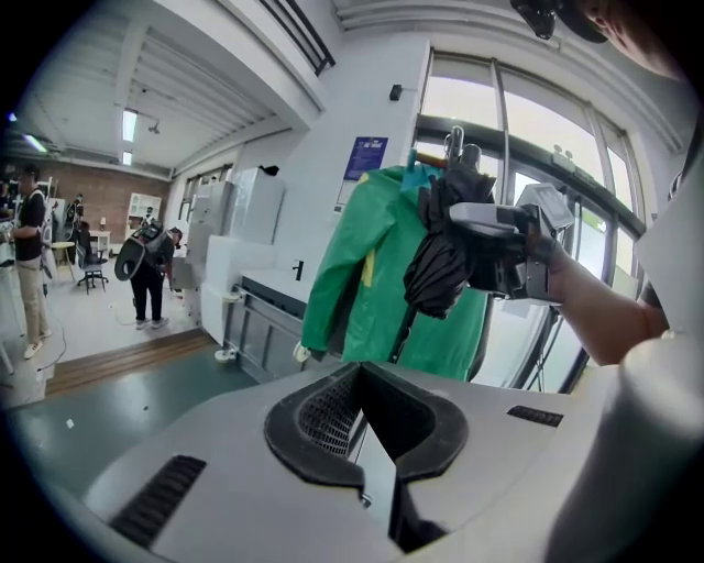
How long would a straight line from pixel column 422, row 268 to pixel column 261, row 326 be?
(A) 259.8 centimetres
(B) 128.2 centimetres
B
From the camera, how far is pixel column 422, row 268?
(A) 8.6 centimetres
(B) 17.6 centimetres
B
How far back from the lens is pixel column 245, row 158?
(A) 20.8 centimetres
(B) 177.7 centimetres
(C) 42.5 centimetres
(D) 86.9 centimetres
B
